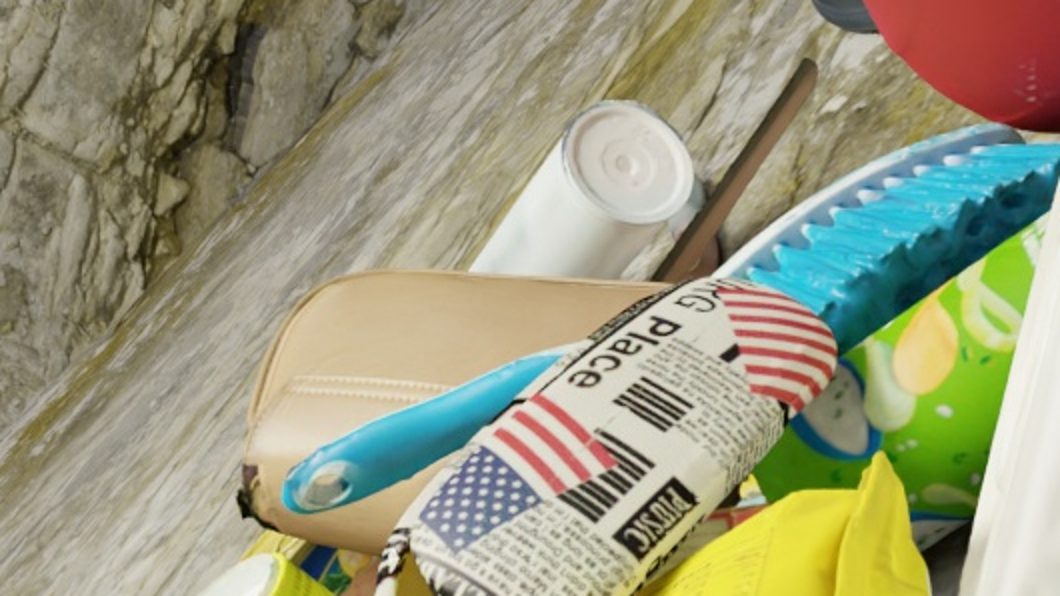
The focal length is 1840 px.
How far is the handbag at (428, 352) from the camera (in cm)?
76.3
